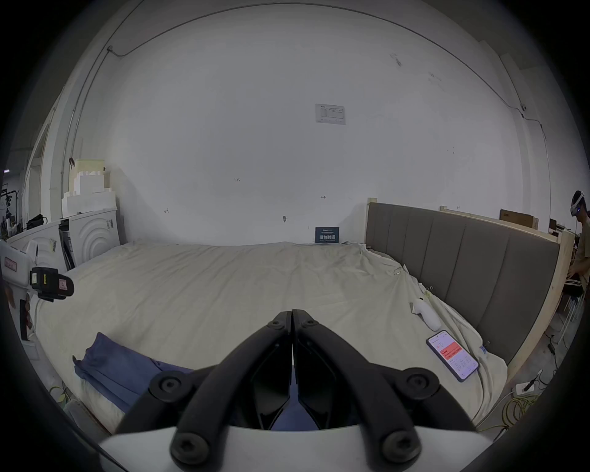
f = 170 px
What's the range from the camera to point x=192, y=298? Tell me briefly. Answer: Relative to the camera, point x=192, y=298 sits at a depth of 511mm.
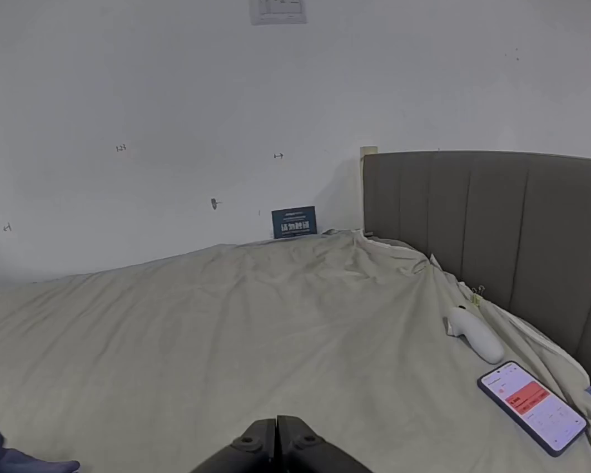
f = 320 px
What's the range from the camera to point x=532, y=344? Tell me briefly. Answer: Relative to the camera, point x=532, y=344 sits at a depth of 378mm.
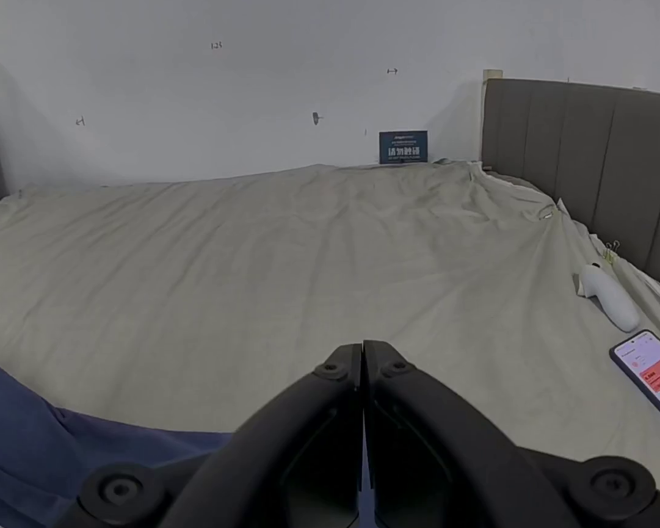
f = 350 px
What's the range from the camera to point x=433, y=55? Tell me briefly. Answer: Relative to the camera, point x=433, y=55 sits at a depth of 995mm.
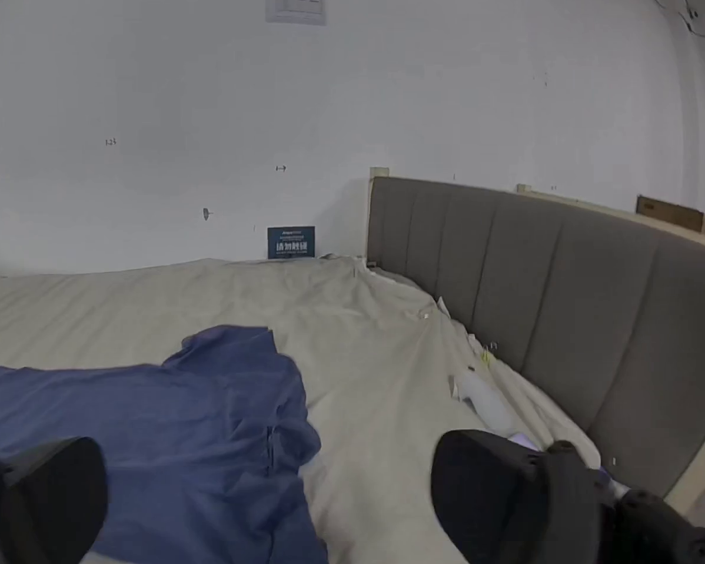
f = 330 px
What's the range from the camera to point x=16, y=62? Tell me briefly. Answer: Relative to the camera, point x=16, y=62 sits at a depth of 595mm.
